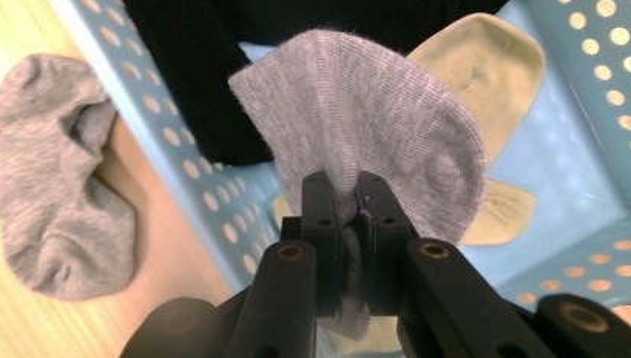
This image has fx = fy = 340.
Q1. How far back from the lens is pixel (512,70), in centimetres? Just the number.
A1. 18.6

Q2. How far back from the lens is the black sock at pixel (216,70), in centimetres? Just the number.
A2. 17.4

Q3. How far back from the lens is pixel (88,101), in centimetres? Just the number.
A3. 19.0

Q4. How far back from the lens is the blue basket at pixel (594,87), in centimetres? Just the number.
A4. 18.0

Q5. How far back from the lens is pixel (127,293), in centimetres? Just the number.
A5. 21.1

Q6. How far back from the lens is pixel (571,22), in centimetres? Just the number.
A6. 17.3

